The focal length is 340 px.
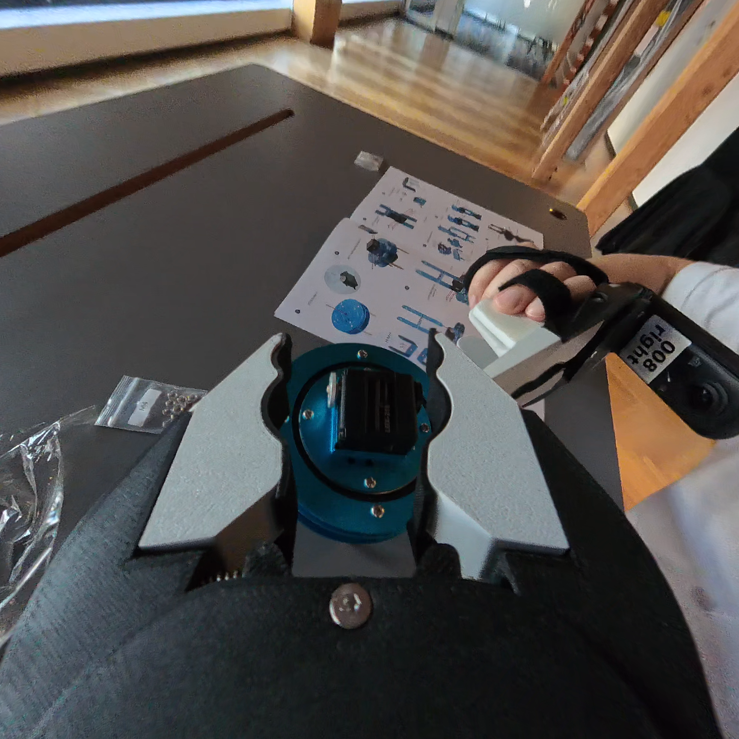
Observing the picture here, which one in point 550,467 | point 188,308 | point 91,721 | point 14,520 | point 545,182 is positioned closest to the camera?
point 91,721

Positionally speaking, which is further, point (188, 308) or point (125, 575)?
point (188, 308)

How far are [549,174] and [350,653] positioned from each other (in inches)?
200.40

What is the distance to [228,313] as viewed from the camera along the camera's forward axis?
1.034 ft

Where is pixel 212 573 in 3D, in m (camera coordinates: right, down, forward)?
(-0.029, 0.037, 0.063)

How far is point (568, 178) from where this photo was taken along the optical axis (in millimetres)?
4356

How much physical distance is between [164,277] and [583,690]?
37.3 cm

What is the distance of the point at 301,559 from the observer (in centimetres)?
22.1

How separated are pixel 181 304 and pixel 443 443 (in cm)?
30.2

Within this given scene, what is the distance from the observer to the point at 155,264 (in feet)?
1.060

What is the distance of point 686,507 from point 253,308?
0.429 m

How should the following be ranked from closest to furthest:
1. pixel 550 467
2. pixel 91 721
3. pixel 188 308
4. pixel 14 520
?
1. pixel 91 721
2. pixel 550 467
3. pixel 14 520
4. pixel 188 308

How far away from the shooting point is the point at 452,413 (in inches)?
3.59

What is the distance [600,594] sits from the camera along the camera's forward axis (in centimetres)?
5.6

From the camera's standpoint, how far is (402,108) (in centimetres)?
416.0

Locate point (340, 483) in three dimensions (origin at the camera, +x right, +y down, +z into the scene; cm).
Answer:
(-1.5, 5.8, 17.9)

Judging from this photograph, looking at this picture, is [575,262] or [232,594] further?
[575,262]

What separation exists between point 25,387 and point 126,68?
4266 mm

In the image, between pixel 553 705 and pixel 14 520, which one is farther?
pixel 14 520

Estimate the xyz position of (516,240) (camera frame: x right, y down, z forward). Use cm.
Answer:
(23.6, -21.0, 56.0)

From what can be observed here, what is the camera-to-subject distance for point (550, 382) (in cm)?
23.0

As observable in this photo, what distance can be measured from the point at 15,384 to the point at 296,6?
6.858m

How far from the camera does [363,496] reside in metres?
0.179
